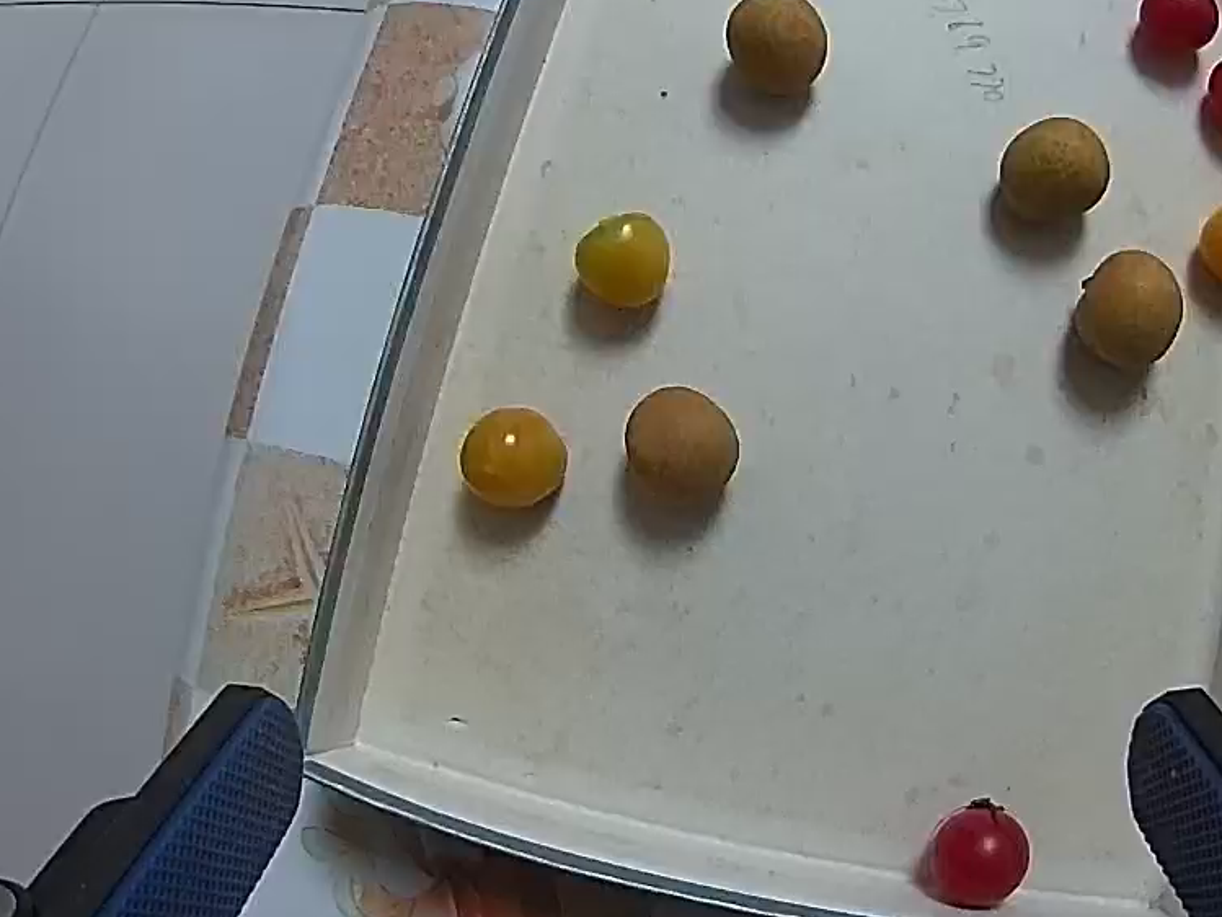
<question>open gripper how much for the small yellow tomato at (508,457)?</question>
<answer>~1 inch.</answer>
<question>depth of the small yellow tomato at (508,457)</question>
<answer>~9 inches.</answer>
